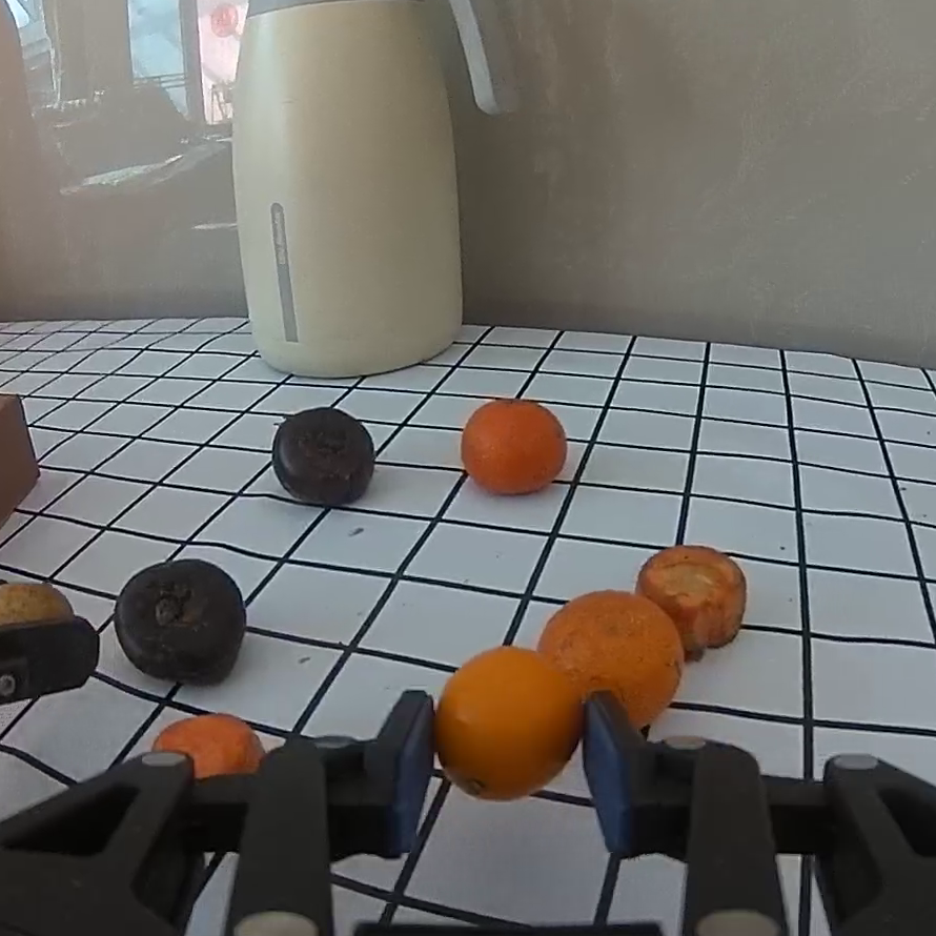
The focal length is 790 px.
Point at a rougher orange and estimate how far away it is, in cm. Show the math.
Location: (619, 652)
Edge pixels: (568, 602), (673, 698)
Span in the image = sqrt((673 - 568)^2 + (698 - 602)^2) = 142 px
Real span: about 3.8 cm
Depth = focal length * real span / span in the image = 790 * 3.8 / 142 = 21.1 cm
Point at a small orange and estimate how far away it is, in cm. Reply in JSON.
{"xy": [209, 744], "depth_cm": 17.4}
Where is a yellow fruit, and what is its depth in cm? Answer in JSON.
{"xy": [22, 605], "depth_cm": 16.7}
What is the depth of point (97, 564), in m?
0.285
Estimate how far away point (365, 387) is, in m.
0.425
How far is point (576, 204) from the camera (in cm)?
48.0
